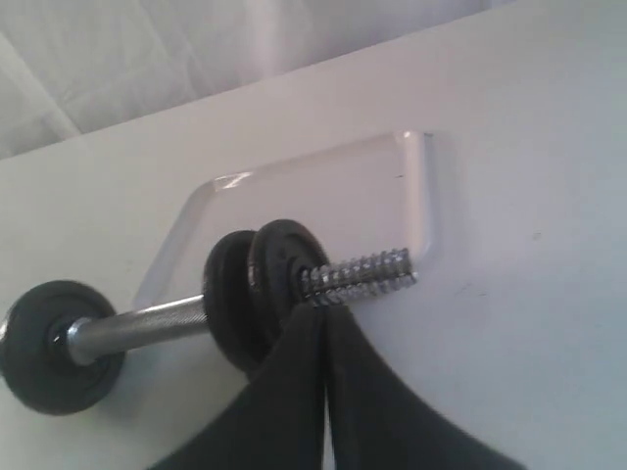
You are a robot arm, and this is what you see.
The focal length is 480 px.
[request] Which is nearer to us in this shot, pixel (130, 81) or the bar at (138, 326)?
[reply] bar at (138, 326)
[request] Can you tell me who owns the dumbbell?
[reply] No, I can't tell from the image.
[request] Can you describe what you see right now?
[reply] I see a dumbbell with black weights and a metal handle lying partly across a shallow white tray on a pale surface, with a dark pointed shape in front.
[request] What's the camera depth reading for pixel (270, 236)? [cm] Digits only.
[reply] 27.0
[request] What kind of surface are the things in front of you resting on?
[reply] A plain, pale flat surface.
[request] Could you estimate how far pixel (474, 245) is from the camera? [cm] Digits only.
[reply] 37.3
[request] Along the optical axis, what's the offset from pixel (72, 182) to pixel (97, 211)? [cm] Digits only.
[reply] -10.7
